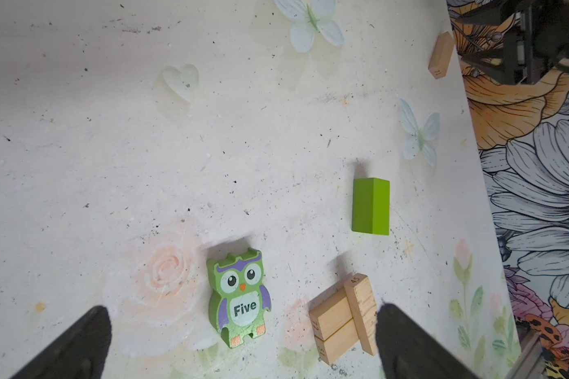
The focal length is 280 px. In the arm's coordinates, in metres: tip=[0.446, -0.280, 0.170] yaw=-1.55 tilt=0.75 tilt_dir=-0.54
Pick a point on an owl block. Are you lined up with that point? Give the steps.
Owl block: at (240, 301)
Where the gripper would land, going straight down: (160, 257)
Error right in the picture ≈ 0.065 m
Error up in the picture ≈ -0.037 m
Picture right, in the arm's axes = (cos(yaw), sin(yaw)) = (cos(-1.55), sin(-1.55)) = (0.021, -1.000)
Picture up, in the arm's axes = (-sin(yaw), cos(yaw)) = (1.000, 0.021)
Move = error right · picture right + error up · picture up = 0.065 · (0.021, -1.000) + (-0.037) · (1.000, 0.021) = (-0.036, -0.066) m
Target = tip + move = (0.446, -0.280) + (-0.036, -0.066) = (0.410, -0.346) m
Length of the move = √((-0.036)² + (-0.066)²) = 0.075 m
Lined up (within 0.02 m)? 0.075 ≥ 0.02, so no
